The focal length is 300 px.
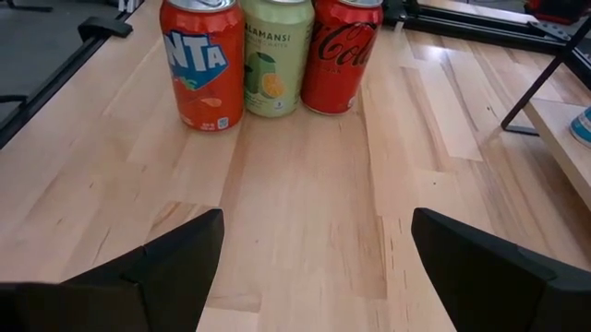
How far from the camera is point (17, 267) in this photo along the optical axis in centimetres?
20.2

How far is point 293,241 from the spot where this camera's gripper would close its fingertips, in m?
0.141

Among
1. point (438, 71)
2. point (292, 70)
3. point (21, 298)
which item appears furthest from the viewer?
point (438, 71)

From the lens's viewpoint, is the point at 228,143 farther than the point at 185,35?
Yes

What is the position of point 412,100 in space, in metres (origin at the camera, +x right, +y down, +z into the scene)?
(0.157, -0.089, 0.393)

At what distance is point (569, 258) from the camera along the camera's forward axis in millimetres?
269

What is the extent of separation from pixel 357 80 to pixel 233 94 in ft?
0.439

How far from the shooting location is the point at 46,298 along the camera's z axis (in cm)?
3.9

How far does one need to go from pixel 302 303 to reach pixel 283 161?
133 millimetres

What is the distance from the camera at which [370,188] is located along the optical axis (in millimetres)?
289

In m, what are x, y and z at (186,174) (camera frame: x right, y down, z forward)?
(-0.096, 0.006, 0.270)

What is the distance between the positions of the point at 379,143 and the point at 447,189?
0.084 meters

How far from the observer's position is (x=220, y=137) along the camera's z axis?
30.4cm

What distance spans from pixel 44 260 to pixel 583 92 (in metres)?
0.711

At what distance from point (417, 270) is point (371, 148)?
5.27 inches

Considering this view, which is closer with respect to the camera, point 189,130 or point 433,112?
point 189,130

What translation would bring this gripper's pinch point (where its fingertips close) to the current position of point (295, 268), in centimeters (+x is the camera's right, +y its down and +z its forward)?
(-0.9, 5.9, 11.9)

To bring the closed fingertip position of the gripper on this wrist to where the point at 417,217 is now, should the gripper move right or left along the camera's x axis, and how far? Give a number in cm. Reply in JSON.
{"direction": "right", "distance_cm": 3.3}

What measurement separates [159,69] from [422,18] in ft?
1.464

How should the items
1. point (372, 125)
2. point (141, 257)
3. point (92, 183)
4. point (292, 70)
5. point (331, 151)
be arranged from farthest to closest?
point (372, 125), point (331, 151), point (292, 70), point (92, 183), point (141, 257)

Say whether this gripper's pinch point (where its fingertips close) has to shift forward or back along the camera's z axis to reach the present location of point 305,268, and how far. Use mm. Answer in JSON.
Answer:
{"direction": "forward", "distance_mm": 121}

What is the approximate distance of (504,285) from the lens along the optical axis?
0.065 meters

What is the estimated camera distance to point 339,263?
0.237 meters

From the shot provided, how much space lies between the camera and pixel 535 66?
50.8 cm

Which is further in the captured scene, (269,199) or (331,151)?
(331,151)

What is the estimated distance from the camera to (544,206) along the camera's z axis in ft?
1.002

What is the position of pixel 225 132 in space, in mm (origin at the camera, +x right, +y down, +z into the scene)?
(-70, -37, 309)
